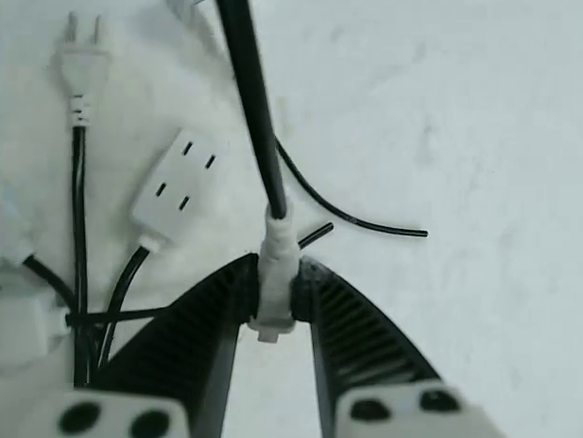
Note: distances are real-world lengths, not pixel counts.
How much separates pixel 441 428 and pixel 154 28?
0.736ft

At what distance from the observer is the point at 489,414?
0.215 m

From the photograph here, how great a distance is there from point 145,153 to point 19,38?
0.091 m

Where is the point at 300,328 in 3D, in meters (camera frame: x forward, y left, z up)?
(0.210, -0.005, -0.053)

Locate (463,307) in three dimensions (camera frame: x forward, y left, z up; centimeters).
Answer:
(22.0, -8.7, -4.5)

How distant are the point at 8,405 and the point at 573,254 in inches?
11.28

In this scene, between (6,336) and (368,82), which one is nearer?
(6,336)

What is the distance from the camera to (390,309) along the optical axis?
216mm

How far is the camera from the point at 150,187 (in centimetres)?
19.4

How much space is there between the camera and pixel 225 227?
21.3cm

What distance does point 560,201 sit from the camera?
23.2 cm

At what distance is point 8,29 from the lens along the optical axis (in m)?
0.218

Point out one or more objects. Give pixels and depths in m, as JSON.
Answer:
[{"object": "held plug", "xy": [279, 243], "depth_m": 0.119}, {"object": "double socket block", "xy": [181, 188], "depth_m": 0.197}]

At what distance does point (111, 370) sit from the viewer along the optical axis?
8.6cm

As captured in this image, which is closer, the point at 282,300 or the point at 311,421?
the point at 282,300

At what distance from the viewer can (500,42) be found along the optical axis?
24.0 centimetres

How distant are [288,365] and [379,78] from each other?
15.6cm

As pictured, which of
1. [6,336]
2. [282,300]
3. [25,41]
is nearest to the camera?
[282,300]
